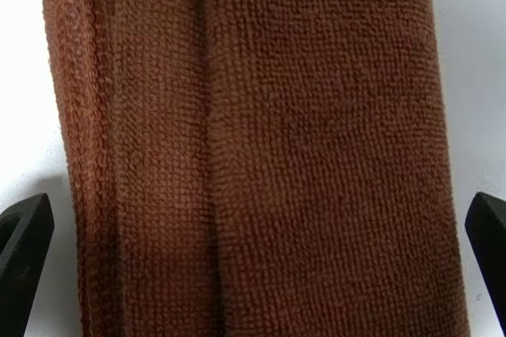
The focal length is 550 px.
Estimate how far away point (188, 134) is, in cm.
11.0
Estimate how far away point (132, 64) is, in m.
0.107
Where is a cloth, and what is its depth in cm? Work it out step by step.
Position in the image: (273, 264)
Opposite edges: (78, 247), (452, 205)
Size in pixels = √((452 − 78)² + (247 − 205)²) = 376 px
Physical size ≈ 7.9 cm
Distance from the camera = focal length × physical size ÷ size in pixels = 550 × 7.9 ÷ 376 = 11.6 cm
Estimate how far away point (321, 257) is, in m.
0.108
